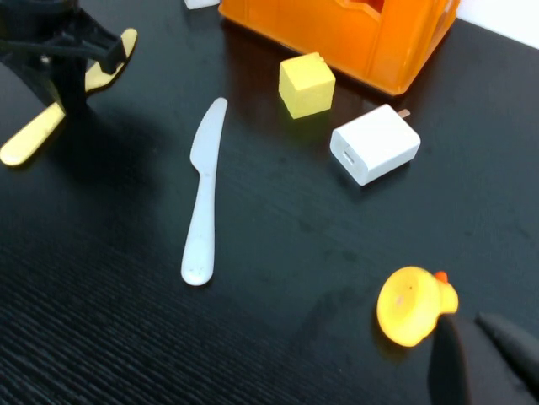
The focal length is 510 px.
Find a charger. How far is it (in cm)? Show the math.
Location: (376, 143)
Edges: (339, 162), (409, 127)
Span in the image = √((409 - 339)² + (162 - 127)²) = 78 px
Real span ≈ 6.2 cm
Distance from the camera = focal length · real span / span in the image = 510 · 6.2 / 78 = 40.5 cm
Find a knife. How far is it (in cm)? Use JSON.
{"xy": [199, 251], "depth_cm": 38.0}
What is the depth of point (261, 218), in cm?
39.9
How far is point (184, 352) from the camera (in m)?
0.345
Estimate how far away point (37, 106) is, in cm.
44.6
